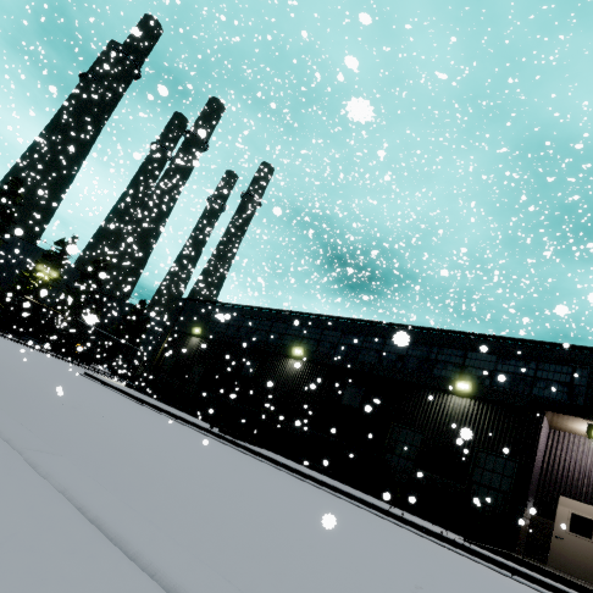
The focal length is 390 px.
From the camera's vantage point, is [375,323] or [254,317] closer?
[375,323]

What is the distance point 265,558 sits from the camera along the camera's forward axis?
3212 mm

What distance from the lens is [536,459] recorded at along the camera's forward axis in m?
13.3

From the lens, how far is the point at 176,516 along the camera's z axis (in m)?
3.37

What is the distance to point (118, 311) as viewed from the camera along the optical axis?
2923 inches

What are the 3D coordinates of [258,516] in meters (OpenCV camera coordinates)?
(-0.48, 2.80, 4.67)

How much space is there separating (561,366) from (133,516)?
16.6 metres

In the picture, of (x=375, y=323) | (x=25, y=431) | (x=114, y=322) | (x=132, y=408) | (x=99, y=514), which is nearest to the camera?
(x=99, y=514)

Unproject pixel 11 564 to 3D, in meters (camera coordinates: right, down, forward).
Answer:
(-0.95, 0.90, 1.23)

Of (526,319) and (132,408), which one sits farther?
(132,408)

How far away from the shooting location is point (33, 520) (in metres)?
1.61

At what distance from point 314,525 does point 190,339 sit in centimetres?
2357

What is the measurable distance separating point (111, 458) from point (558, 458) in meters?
16.4

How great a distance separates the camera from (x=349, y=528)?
6.66m

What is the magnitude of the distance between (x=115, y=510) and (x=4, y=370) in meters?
10.2

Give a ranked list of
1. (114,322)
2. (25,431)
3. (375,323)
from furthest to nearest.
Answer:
1. (114,322)
2. (375,323)
3. (25,431)

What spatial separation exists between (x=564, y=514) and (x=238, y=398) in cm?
1611

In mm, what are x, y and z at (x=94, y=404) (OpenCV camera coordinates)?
(-5473, 2990, 10402)

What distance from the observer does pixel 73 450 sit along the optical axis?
4.29 meters

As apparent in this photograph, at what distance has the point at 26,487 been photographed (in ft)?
6.39

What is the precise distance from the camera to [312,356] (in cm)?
2104

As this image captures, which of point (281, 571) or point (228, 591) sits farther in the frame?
point (281, 571)

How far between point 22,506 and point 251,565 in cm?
188
